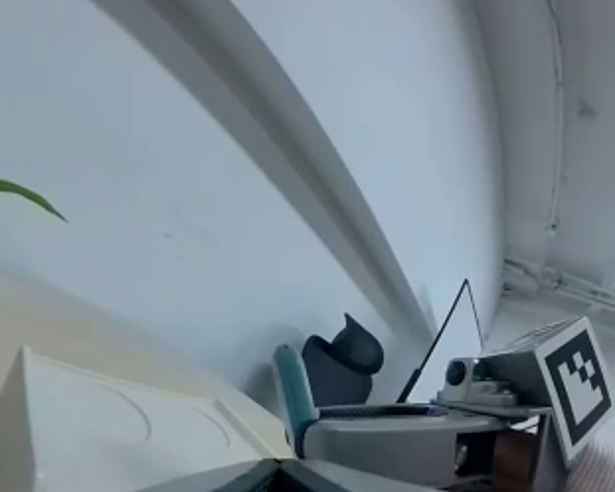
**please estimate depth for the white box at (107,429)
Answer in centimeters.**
16.2 cm

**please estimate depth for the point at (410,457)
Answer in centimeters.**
11.4 cm

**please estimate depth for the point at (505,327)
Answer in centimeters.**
361.3 cm

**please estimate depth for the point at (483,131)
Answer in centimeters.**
194.6 cm

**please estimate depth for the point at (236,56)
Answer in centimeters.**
74.7 cm

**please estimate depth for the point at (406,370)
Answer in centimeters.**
219.1 cm

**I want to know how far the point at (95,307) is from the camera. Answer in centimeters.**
63.2 cm

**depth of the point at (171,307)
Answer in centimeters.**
78.7 cm

